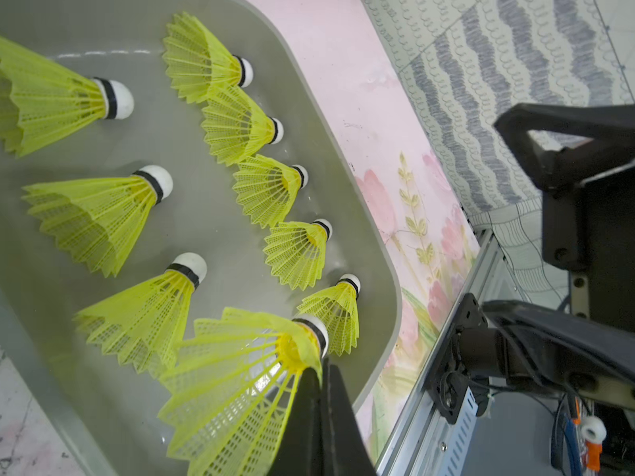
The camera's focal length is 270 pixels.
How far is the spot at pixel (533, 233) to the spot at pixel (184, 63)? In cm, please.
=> 67.6
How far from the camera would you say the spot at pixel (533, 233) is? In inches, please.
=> 22.0
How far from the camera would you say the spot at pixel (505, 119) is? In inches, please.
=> 5.5
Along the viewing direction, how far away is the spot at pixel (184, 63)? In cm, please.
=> 24.5
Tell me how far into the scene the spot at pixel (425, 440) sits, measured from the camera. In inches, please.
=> 13.5
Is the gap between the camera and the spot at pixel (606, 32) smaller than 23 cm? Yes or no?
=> No
